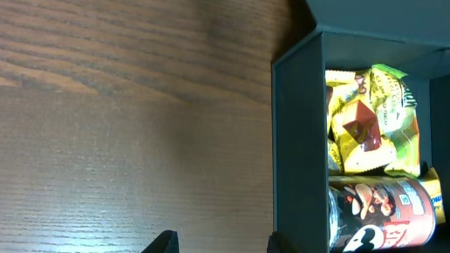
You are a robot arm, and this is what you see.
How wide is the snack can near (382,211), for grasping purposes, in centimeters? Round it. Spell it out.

Six centimetres.

